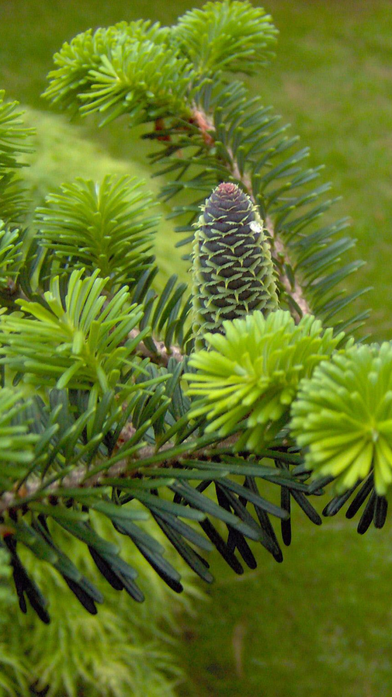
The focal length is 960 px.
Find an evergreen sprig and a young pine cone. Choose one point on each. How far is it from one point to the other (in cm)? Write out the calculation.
Evergreen sprig: at (256, 373), depth ≈ 28.9 cm
Young pine cone: at (230, 262), depth ≈ 35.0 cm
Offset in the image plane ≈ 3.9 cm
Depth offset = 35.0 − 28.9 = 6.1 cm
Straight-line distance = √(offset in the image plane² + depth offset²) = √(3.9² + 6.1²) = 7.2 cm
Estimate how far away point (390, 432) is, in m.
0.270
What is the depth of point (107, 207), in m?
0.384
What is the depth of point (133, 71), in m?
0.423
